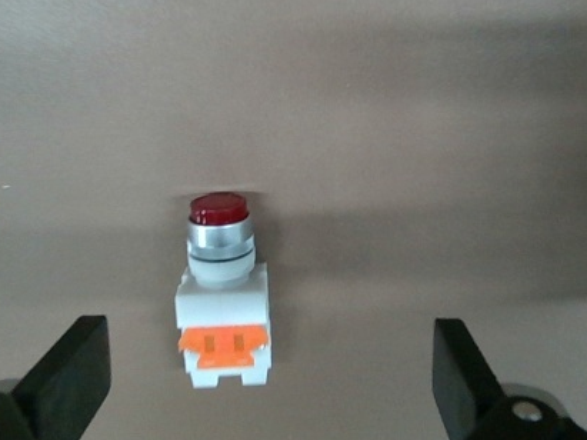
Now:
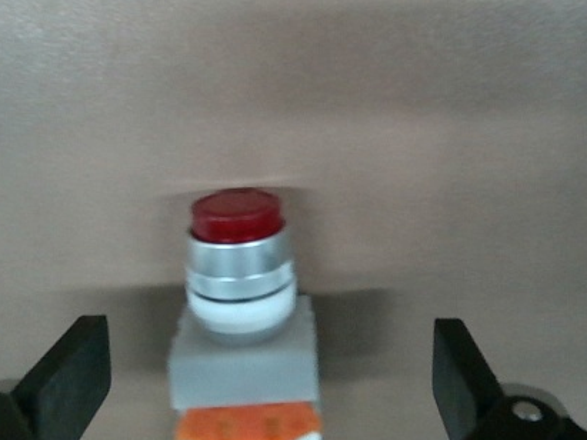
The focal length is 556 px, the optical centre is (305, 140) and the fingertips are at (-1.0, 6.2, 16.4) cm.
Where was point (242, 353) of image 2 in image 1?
[220, 294]
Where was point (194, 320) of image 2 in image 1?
[191, 272]
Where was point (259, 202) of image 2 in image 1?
[233, 201]
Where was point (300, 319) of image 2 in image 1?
[257, 273]
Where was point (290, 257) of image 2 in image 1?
[252, 235]
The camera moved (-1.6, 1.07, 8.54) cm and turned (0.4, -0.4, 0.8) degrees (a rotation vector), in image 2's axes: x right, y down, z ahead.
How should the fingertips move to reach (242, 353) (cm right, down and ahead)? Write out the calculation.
In image 1: (220, 294)
Lens distortion: small
Without the rotation = (220, 294) rotated by (-0.4, 0.4, -0.8) degrees = (226, 299)
Disparity in y = 299 − 353 = -54 px
Pixels from centre = 299 − 140 = 159 px
Depth = (focal length × move down − pixels from centre × move ahead) ÷ disparity = (556 × 1.07 − 159 × 8.54) ÷ (-54) = (594.92 − 1357.86) ÷ (-54) = -762.94 ÷ (-54) = 14.1 cm
Right of the camera = (x − centre x) × depth ÷ focal length = (242 − 305) × 14.1 ÷ 556 = -1.6 cm
Down from the camera = (y − centre y) × depth ÷ focal length = (353 − 140) × 14.1 ÷ 556 = 5.4 cm
From the fingertips = (right, down, depth) − fingertips = (-1.6, 5.4, 14.1) − (-1.0, 6.2, 16.4) = (-0.6, -0.8, -2.3) cm
Between the fingers? yes
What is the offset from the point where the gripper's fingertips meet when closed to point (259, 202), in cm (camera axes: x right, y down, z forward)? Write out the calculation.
In image 1: (233, 201)
Lens distortion: small
Without the rotation = (233, 201) rotated by (-0.4, 0.4, -0.8) degrees = (238, 206)
Disparity in x = 238 − 259 = -21 px
Pixels from centre = 238 − 305 = -67 px
Depth = (focal length × move right − pixels from centre × move ahead) ÷ disparity = (556 × (-1.6) − (-67) × 8.54) ÷ (-21) = (-889.6 − (-572.18)) ÷ (-21) = -317.42 ÷ (-21) = 15.1 cm
Right of the camera = (x − centre x) × depth ÷ focal length = (259 − 305) × 15.1 ÷ 556 = -1.2 cm
Down from the camera = (y − centre y) × depth ÷ focal length = (202 − 140) × 15.1 ÷ 556 = 1.7 cm
From the fingertips = (right, down, depth) − fingertips = (-1.2, 1.7, 15.1) − (-1.0, 6.2, 16.4) = (-0.2, -4.5, -1.3) cm
Between the fingers? no
